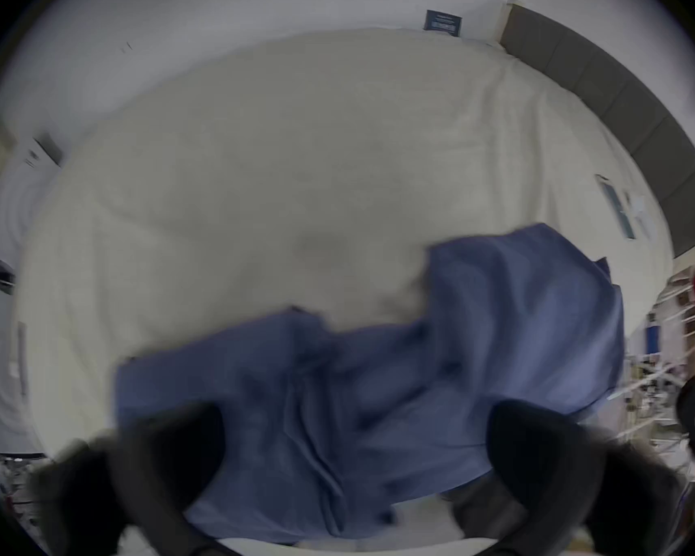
How far would I have to move to get from the spot at pixel 473,185 to the spot at pixel 455,210 in a straight line? [mm] -> Approximately 58 mm
Depth-wise, the spot at pixel 268,145 or the spot at pixel 267,252: which comes first? -> The spot at pixel 267,252
Can you tell me which is farther away, the spot at pixel 263,202 or the spot at pixel 473,185? -> The spot at pixel 473,185
